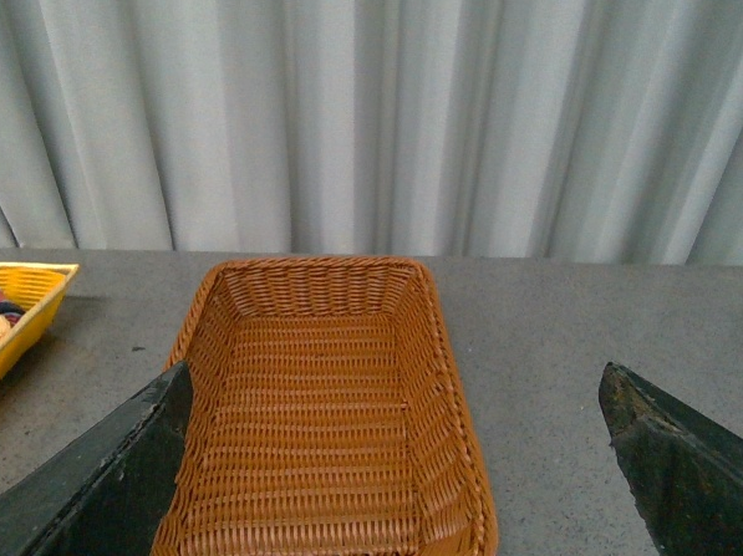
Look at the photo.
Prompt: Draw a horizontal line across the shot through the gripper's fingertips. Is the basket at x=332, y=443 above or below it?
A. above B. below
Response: B

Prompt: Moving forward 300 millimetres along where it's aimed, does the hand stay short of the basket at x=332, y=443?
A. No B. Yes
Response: A

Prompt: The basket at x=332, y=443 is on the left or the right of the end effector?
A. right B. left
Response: B

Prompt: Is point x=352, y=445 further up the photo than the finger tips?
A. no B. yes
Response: A

